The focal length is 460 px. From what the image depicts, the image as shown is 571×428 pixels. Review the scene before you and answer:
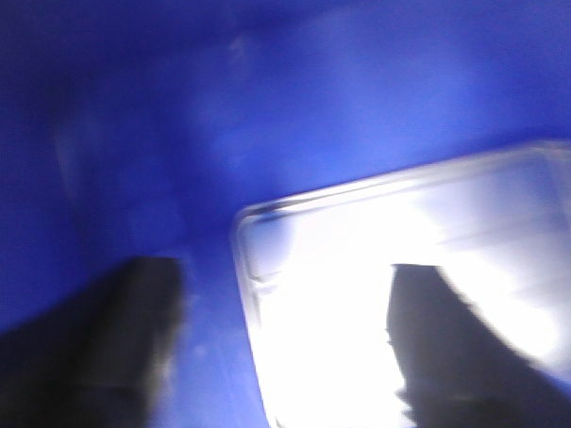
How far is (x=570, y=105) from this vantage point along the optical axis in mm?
323

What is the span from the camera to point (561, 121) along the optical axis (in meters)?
0.32

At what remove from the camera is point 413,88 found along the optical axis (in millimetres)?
324

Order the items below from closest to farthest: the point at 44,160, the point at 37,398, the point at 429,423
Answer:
the point at 37,398
the point at 429,423
the point at 44,160

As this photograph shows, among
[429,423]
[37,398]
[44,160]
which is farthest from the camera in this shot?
[44,160]

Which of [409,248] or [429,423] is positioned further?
[409,248]

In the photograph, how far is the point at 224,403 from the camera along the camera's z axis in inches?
10.88

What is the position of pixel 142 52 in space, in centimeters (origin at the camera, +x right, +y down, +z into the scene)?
(-9.5, -10.7, 30.3)

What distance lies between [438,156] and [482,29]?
9.9cm

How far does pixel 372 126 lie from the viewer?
32.0 cm

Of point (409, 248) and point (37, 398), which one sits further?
point (409, 248)

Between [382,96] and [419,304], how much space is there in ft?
0.82

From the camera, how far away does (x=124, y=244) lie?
0.30 metres

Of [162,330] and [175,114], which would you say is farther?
[175,114]

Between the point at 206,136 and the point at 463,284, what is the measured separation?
0.636 ft

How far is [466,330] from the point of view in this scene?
85 millimetres

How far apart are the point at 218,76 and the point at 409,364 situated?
0.870 ft

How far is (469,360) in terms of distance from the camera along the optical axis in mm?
79

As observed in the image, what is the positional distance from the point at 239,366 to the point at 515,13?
30.6 cm

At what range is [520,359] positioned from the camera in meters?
0.08

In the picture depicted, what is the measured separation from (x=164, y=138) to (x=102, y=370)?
25.2 centimetres

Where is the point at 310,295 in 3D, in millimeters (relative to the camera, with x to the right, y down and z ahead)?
(16, 52, 297)

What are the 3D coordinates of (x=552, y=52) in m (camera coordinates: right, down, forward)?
(0.187, -0.114, 0.327)
